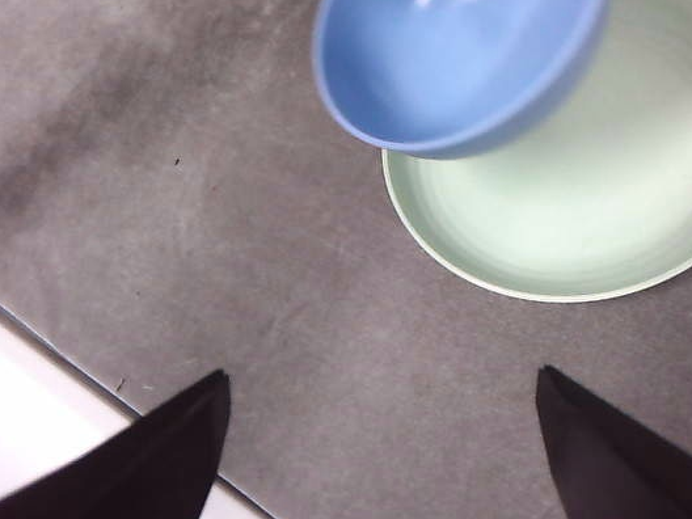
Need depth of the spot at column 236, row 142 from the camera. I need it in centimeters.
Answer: approx. 41.7 cm
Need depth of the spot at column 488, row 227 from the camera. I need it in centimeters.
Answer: approx. 32.6 cm
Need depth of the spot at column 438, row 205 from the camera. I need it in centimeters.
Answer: approx. 34.1 cm
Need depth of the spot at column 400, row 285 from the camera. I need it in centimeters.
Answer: approx. 33.8 cm
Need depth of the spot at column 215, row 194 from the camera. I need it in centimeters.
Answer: approx. 40.9 cm
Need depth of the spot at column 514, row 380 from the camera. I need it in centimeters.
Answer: approx. 29.7 cm
